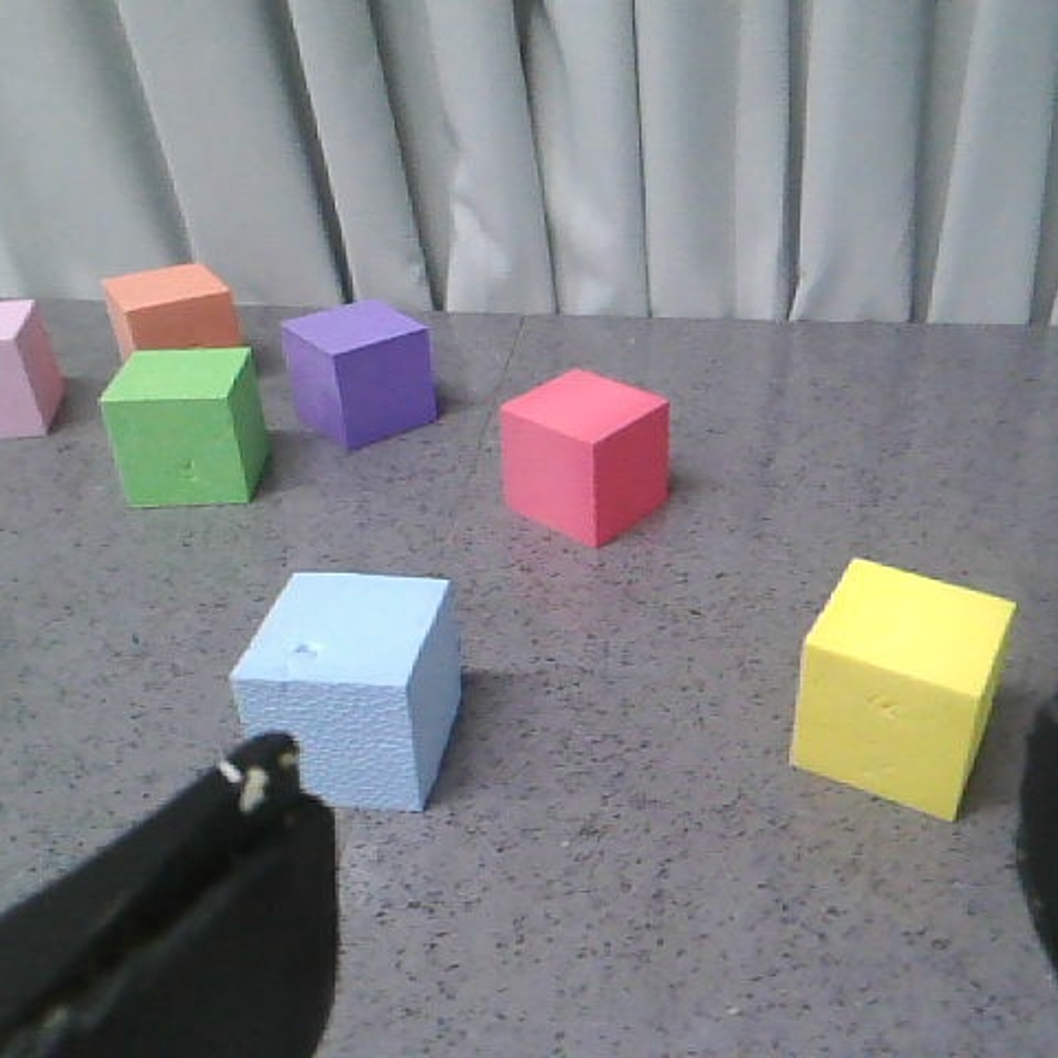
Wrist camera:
From the lens, the block seen at 904,649 is about fifteen inches away.
